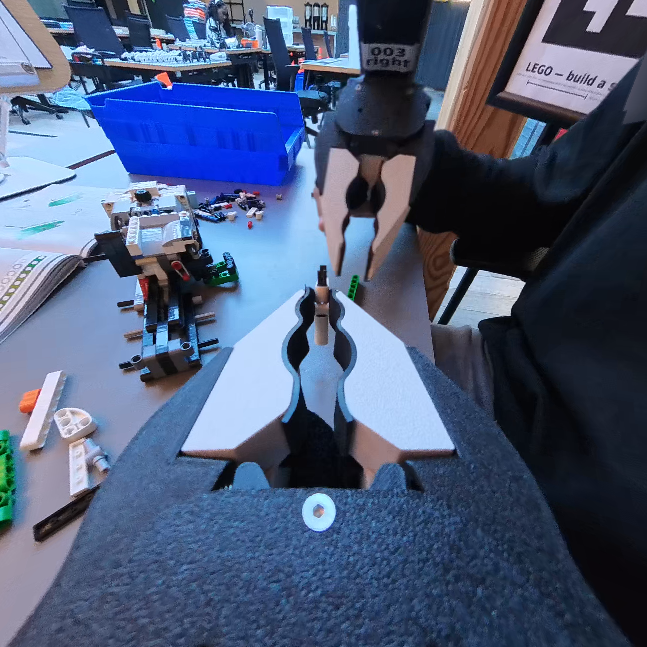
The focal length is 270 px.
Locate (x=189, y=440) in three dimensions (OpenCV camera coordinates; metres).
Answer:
(-0.032, 0.028, 0.066)

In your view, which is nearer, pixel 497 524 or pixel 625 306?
pixel 497 524

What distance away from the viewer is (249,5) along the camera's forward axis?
15.841ft

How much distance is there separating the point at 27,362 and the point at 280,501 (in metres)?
0.264

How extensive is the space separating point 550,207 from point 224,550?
449 mm

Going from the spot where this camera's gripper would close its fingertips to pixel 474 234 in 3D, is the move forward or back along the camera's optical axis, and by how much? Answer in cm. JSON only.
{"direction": "forward", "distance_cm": 23.0}

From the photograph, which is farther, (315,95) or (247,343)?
(315,95)

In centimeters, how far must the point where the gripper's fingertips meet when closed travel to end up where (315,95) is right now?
344.5

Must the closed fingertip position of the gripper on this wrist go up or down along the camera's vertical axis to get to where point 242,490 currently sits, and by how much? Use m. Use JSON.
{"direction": "down", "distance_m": 0.047}

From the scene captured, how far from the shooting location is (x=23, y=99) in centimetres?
343.1

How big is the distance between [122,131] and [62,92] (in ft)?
9.768

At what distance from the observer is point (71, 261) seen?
0.882 ft

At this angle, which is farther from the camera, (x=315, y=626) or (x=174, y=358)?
(x=174, y=358)

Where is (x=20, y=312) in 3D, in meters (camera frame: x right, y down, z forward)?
(-0.256, -0.009, 0.229)

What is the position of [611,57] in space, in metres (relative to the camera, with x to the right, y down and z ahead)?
(0.419, -0.388, 0.396)

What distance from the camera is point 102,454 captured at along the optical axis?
15.9 centimetres

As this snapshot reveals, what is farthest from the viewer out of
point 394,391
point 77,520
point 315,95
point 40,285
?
point 315,95

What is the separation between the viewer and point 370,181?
248 mm

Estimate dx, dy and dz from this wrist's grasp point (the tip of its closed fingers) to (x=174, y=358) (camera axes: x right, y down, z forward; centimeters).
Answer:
(-10.6, 3.9, 4.0)

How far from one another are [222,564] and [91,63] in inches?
132.81

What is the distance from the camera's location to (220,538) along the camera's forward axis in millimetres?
46

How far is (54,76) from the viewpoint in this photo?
0.381 metres

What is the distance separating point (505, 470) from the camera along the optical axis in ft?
0.198

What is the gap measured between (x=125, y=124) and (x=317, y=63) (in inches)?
109.58

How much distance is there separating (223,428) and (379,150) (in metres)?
0.243

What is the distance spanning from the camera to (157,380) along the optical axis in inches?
7.87

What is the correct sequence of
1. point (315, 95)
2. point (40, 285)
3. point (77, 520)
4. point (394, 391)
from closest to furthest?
point (394, 391) → point (77, 520) → point (40, 285) → point (315, 95)
